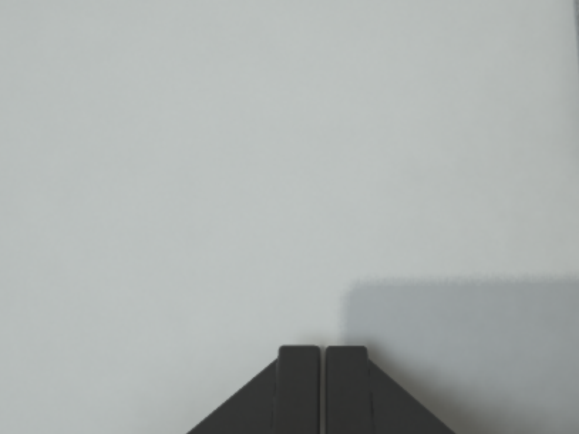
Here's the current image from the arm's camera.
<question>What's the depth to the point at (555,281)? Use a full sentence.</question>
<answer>From where the picture was taken, the point at (555,281) is about 11.6 centimeters away.</answer>
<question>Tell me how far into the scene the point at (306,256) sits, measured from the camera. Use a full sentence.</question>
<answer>Seen from the camera, the point at (306,256) lies at a depth of 12.7 centimeters.</answer>
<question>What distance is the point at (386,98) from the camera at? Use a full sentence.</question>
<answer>The distance from the camera to the point at (386,98) comes out to 12.9 centimeters.</answer>
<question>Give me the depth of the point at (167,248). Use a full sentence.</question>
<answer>The range from the camera to the point at (167,248) is 13.3 centimeters.</answer>
